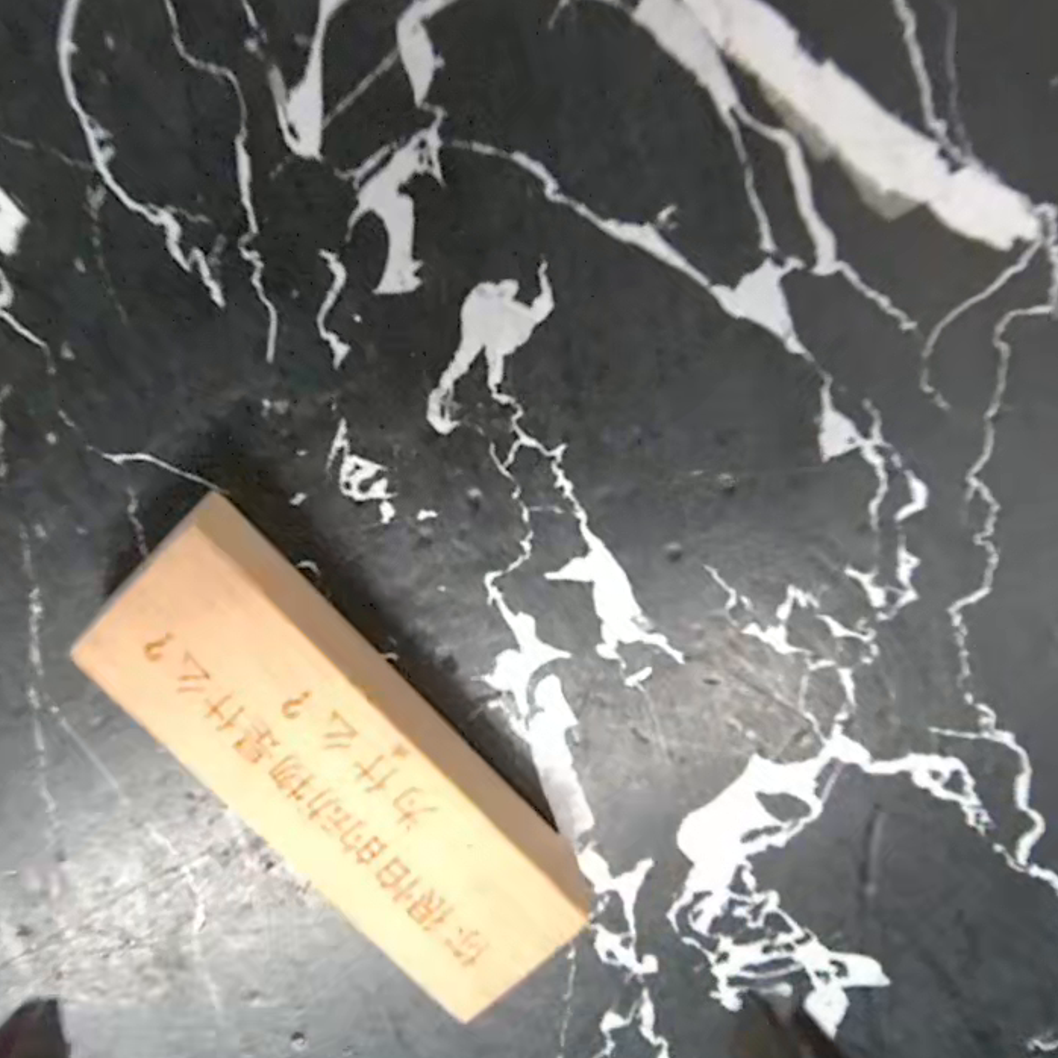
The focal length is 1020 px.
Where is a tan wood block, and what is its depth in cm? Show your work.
Location: (220, 646)
Endpoints: (138, 569), (545, 958)
Size in the image = √((545 - 138)² + (958 - 569)²) = 563 px
Physical size ≈ 7.5 cm
Depth = focal length · physical size / size in the image = 1020 · 7.5 / 563 = 13.6 cm
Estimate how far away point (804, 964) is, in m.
0.158
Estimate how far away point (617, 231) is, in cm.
13.0
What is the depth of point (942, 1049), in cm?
16.2
